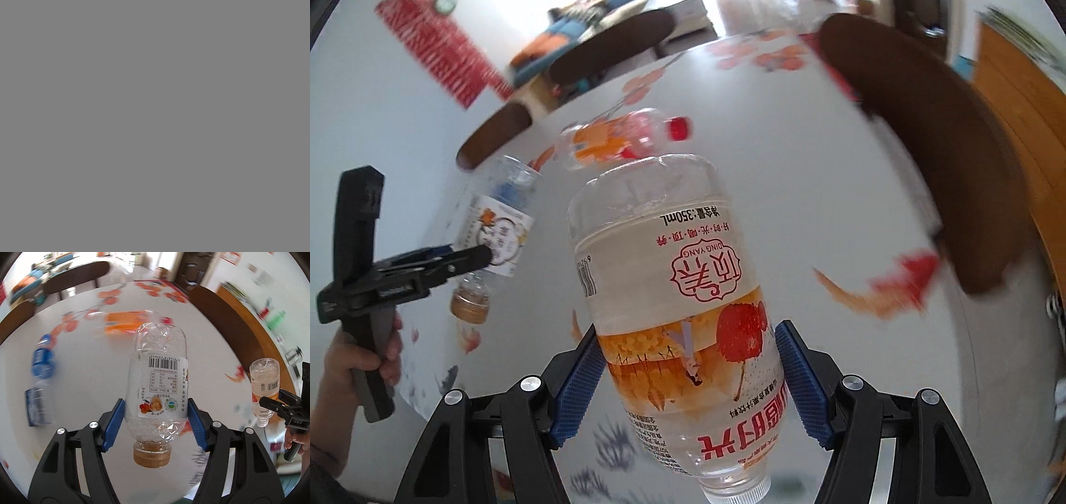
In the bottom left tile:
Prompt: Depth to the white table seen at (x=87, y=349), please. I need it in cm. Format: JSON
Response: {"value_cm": 26.7}

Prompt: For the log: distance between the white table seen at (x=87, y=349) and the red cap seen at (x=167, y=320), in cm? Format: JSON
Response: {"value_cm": 24.8}

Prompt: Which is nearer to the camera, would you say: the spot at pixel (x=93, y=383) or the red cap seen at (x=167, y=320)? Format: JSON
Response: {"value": "spot at pixel (x=93, y=383)"}

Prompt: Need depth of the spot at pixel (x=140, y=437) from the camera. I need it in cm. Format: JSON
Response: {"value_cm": 10.2}

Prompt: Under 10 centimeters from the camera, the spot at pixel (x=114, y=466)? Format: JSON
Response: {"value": false}

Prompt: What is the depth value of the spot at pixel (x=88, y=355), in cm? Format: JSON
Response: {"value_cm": 26.1}

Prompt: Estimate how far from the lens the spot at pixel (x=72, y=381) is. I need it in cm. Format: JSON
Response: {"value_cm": 22.2}

